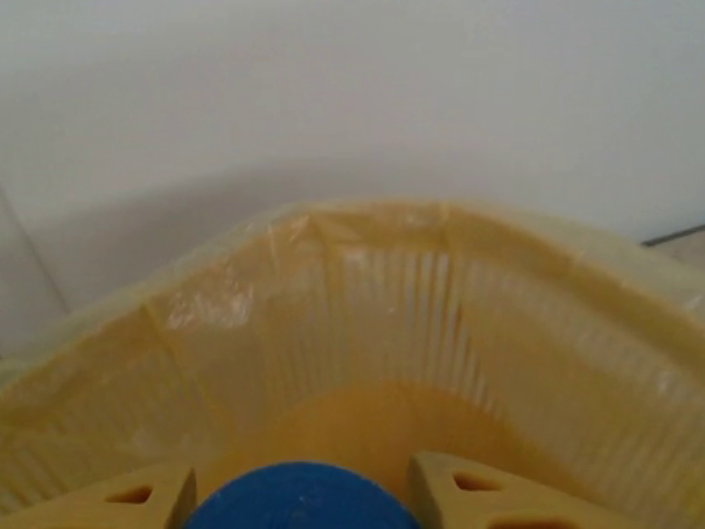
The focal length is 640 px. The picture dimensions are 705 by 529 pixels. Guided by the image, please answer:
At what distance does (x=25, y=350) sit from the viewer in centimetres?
19.2

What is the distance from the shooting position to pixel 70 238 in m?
0.431

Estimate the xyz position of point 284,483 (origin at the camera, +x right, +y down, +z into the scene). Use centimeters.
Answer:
(-0.8, 2.7, 7.8)

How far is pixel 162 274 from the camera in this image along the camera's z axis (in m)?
0.214

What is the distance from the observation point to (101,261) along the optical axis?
17.85 inches

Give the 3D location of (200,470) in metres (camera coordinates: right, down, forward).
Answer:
(-0.064, 0.086, 0.265)

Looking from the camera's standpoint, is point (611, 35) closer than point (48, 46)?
No

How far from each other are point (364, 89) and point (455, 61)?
0.211ft

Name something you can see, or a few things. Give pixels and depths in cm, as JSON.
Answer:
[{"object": "translucent bag liner", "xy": [468, 274], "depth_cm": 24.5}]

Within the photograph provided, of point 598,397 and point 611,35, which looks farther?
point 611,35

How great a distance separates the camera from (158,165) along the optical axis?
0.414 m

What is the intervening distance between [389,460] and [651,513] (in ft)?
0.457

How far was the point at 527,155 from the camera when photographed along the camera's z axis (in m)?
0.517

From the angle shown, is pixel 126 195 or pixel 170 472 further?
pixel 126 195

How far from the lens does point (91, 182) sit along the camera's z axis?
0.407 metres

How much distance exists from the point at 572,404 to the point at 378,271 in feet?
0.286

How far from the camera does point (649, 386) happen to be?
0.215m

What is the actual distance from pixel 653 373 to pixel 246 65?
28.3cm
